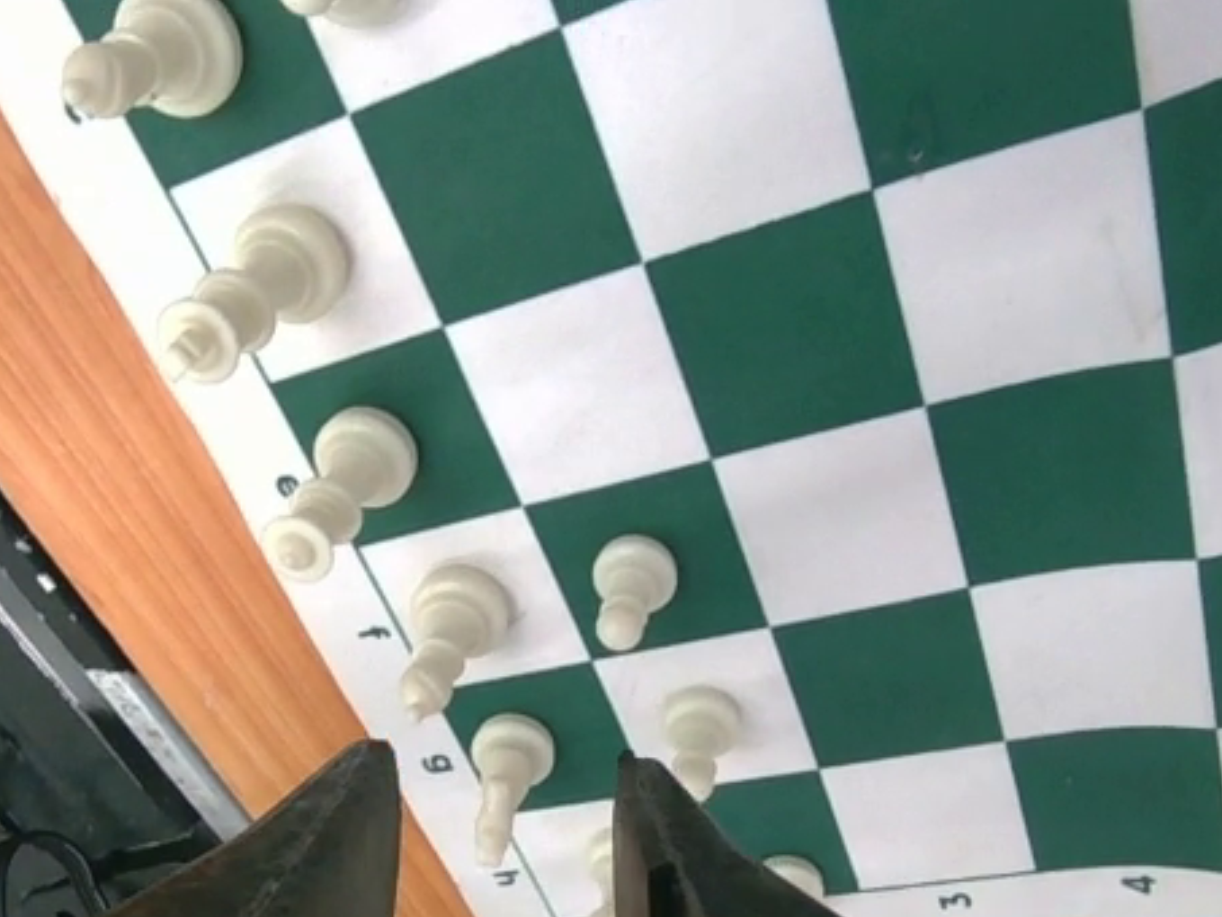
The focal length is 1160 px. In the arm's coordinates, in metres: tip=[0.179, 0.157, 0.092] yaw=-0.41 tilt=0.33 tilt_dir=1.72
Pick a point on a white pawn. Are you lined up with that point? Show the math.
White pawn: at (165, 60)
Where the gripper would land: (595, 489)
Gap right in the image ≈ -0.064 m
Gap up in the image ≈ 0.074 m
Image right, in the arm's axes = (cos(yaw), sin(yaw)) = (cos(-0.41), sin(-0.41)) = (0.917, -0.399)
Image up, in the arm's axes = (-sin(yaw), cos(yaw)) = (0.399, 0.917)
Move = gap right × image right + gap up × image up = -0.064 × (0.917, -0.399) + 0.074 × (0.399, 0.917) = (-0.029, 0.093) m
Goal = tip + move = (0.179, 0.157) + (-0.029, 0.093) = (0.150, 0.250) m
Length of the move = √((-0.029)² + 0.093²) = 0.097 m
Lined up (within 0.02 m)? 0.097 ≥ 0.02, so no
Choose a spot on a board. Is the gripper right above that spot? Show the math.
Board: at (1101, 330)
Where the gripper would land: (595, 489)
Gap right in the image ≈ 0.079 m
Gap up in the image ≈ 0.036 m
Image right, in the arm's axes = (cos(yaw), sin(yaw)) = (cos(-0.41), sin(-0.41)) = (0.917, -0.399)
Image up, in the arm's axes = (-sin(yaw), cos(yaw)) = (0.399, 0.917)
Move = gap right × image right + gap up × image up = 0.079 × (0.917, -0.399) + 0.036 × (0.399, 0.917) = (0.087, 0.001) m
Goal = tip + move = (0.179, 0.157) + (0.087, 0.001) = (0.266, 0.158) m
Length of the move = √(0.087² + 0.001²) = 0.087 m
Lined up (within 0.02 m)? 0.087 ≥ 0.02, so no
